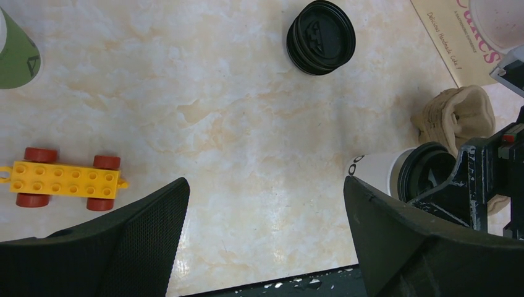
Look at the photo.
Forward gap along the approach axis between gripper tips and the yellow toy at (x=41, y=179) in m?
0.071 m
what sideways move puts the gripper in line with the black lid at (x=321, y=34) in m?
right: 0.075 m
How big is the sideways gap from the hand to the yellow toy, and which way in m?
left: 0.234 m
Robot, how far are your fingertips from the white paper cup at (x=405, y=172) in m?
0.223 m
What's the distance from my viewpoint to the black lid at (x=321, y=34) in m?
0.369 m
